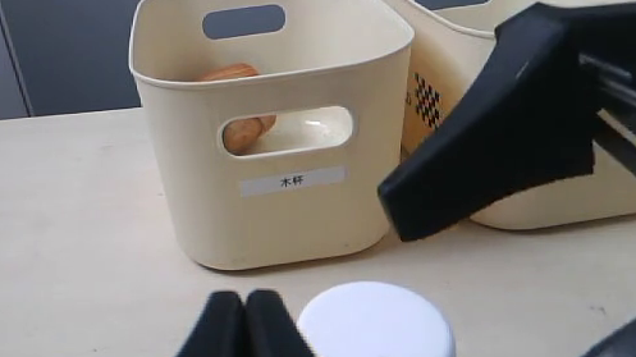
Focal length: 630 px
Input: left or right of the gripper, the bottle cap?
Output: right
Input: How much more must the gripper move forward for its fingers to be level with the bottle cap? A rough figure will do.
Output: ~0.05 metres
